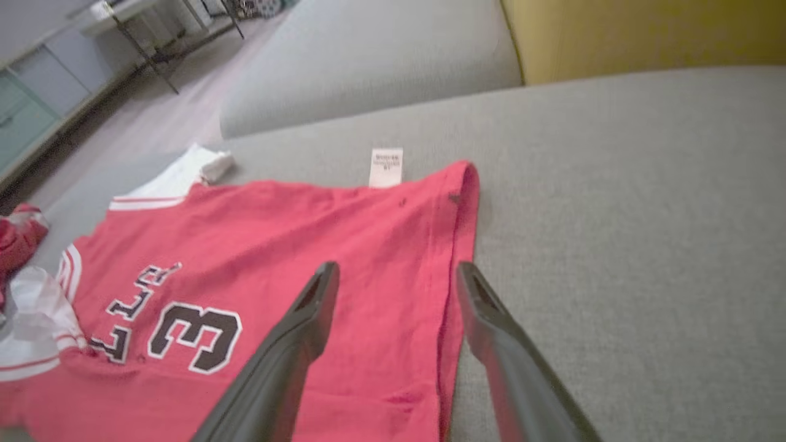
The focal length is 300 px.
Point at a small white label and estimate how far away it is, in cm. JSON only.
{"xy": [387, 167], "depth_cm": 24.6}
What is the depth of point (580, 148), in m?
0.23
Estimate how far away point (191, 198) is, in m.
0.30
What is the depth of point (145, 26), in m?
2.13
